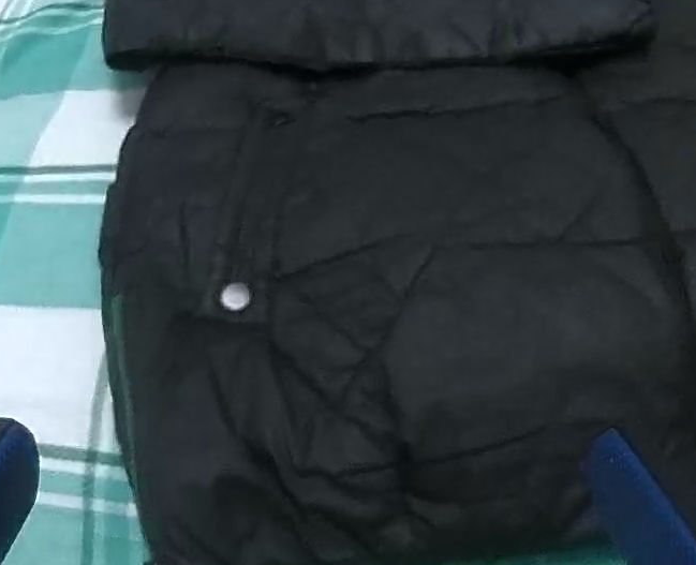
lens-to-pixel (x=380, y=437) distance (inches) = 9.7
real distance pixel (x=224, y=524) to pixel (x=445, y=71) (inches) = 10.5
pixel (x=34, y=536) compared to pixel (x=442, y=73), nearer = pixel (x=34, y=536)
